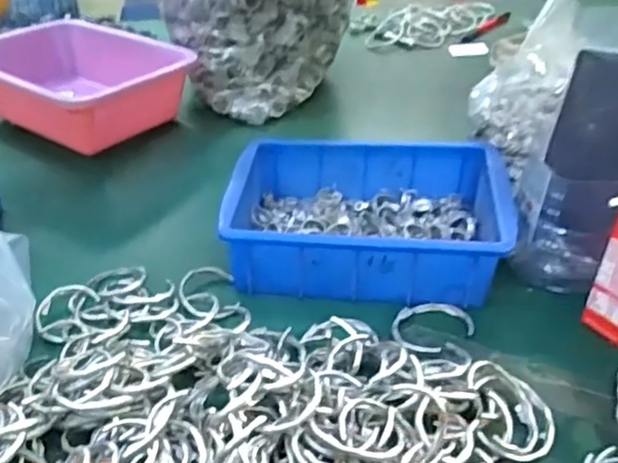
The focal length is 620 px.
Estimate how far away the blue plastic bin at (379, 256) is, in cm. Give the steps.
Edge pixels: (218, 216), (517, 228)
True size ≈ 28.2 cm
Size in the image = sqrt((517 - 218)^2 + (228 - 216)^2) = 299 px
Depth = focal length * true size / size in the image = 620 * 28.2 / 299 = 58.5 cm
